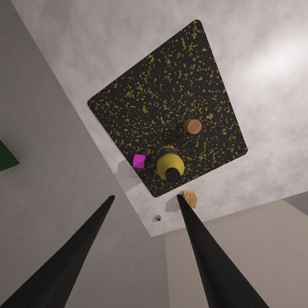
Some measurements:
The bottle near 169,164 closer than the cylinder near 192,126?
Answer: Yes
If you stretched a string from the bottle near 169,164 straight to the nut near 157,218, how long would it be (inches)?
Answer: 11.4 inches
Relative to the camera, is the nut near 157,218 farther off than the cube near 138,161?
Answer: Yes
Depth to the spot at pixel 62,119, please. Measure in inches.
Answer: 38.7 inches
